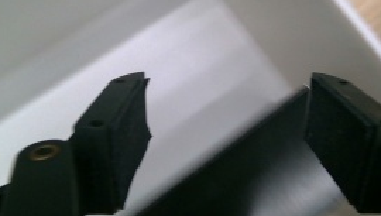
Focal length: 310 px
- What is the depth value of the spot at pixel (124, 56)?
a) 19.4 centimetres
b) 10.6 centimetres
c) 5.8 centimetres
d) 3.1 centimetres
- a)
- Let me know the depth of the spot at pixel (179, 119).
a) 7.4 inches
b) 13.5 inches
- a)
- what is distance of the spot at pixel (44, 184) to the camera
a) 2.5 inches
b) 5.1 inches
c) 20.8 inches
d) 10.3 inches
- a)
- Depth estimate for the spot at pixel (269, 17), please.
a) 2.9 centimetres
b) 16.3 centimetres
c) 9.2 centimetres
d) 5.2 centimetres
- b)
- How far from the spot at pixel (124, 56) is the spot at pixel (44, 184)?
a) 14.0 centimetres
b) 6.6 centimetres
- a)
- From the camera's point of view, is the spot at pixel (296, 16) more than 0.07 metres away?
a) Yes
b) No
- a)
